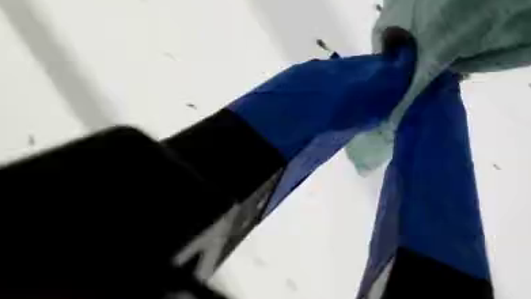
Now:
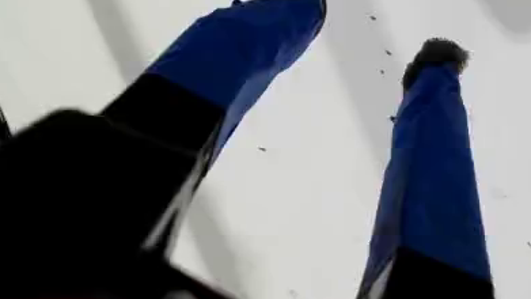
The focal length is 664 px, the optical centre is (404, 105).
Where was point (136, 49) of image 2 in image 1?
[42, 15]
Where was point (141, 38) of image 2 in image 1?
[44, 1]
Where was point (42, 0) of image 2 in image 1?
out of view
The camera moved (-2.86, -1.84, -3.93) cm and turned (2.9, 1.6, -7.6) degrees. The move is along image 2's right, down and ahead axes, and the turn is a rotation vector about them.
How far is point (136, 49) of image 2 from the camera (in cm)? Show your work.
In image 1: (42, 15)
Lens distortion: small
With the camera's turn undone = (42, 15) rotated by (-2.9, -1.6, 7.6) degrees = (34, -1)
Shift in x = 34 - 136 = -102 px
Pixels from centre = 34 - 404 = -370 px
Depth = (focal length * move right - pixels from centre * move ahead) / shift = (664 * (-2.86) - (-370) * (-3.93)) / (-102) = (-1899.04 - 1454.1) / (-102) = -3353.14 / (-102) = 32.9 cm
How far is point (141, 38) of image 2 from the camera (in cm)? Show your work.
In image 1: (44, 1)
Lens distortion: small
With the camera's turn undone = (44, 1) rotated by (-2.9, -1.6, 7.6) degrees = (38, -14)
Shift in x = 38 - 141 = -103 px
Pixels from centre = 38 - 404 = -366 px
Depth = (focal length * move right - pixels from centre * move ahead) / shift = (664 * (-2.86) - (-366) * (-3.93)) / (-103) = (-1899.04 - 1438.38) / (-103) = -3337.42 / (-103) = 32.4 cm
